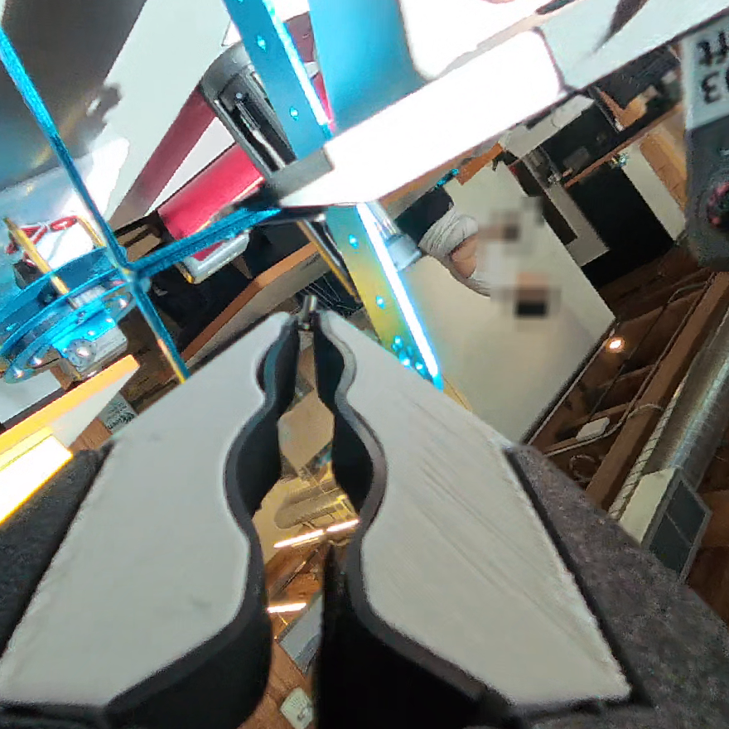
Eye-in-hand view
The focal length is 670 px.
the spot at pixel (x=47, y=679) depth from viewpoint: 6 centimetres.
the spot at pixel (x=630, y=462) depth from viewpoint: 469 centimetres.
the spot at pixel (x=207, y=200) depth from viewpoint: 58 centimetres.
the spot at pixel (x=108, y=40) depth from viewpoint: 33 centimetres.
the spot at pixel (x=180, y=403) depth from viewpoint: 10 centimetres.
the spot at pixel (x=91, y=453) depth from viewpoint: 9 centimetres.
